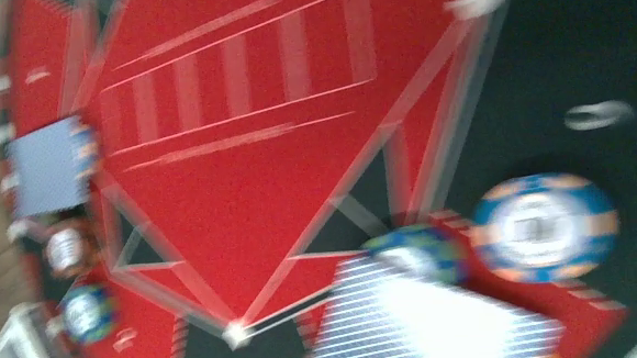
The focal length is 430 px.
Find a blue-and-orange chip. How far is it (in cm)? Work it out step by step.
Location: (538, 226)
Edges: (535, 175), (553, 281)
Apparent size = √((553 − 535)² + (281 − 175)²) = 108 px
Physical size ≈ 4.0 cm
Depth = focal length × physical size / apparent size = 430 × 4.0 / 108 = 15.9 cm
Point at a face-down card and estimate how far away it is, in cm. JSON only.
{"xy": [428, 347], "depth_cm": 18.2}
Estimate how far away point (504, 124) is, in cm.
17.2
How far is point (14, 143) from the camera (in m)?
0.339
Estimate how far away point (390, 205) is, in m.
0.199
